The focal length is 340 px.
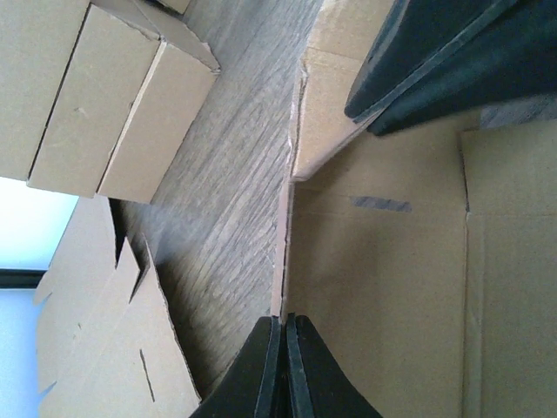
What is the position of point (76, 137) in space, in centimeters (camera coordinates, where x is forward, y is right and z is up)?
(32.2, -19.6, 7.1)

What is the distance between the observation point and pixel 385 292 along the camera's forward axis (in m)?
0.140

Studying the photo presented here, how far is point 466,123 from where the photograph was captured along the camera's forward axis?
16.6 cm

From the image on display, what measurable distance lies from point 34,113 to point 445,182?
0.327 meters

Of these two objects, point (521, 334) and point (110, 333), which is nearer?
point (521, 334)

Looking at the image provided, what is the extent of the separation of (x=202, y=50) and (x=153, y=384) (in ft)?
1.140

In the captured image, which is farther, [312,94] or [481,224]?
[481,224]

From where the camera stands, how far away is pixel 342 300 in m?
0.133

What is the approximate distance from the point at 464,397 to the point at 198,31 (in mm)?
428

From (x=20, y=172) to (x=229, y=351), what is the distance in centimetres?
25.4

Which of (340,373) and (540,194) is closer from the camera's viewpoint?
(340,373)

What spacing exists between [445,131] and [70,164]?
1.102 feet

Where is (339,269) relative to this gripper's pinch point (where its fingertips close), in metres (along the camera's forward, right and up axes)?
(0.039, 0.022, 0.012)

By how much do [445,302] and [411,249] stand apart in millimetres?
30

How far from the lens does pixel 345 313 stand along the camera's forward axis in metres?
0.132

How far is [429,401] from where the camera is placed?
14.4 cm

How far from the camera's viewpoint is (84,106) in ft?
1.019

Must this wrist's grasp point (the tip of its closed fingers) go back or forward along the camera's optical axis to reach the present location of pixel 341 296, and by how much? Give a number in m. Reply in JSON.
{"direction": "forward", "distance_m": 0.038}

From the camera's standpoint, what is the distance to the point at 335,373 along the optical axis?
0.061 m

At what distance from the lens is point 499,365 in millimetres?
142

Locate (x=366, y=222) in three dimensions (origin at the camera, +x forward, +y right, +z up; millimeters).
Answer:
(141, 35, -4)

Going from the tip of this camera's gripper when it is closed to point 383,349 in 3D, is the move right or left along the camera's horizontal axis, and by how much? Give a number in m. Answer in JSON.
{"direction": "right", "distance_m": 0.040}

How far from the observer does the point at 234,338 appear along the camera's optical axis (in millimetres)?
271

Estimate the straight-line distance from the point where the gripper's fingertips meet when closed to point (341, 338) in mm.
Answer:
44

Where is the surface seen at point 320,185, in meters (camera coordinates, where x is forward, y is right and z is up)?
(0.136, 0.015, 0.010)

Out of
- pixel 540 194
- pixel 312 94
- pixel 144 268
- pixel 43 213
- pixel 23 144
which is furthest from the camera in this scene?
pixel 43 213

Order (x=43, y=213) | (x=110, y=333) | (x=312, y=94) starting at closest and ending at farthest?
(x=312, y=94) < (x=110, y=333) < (x=43, y=213)
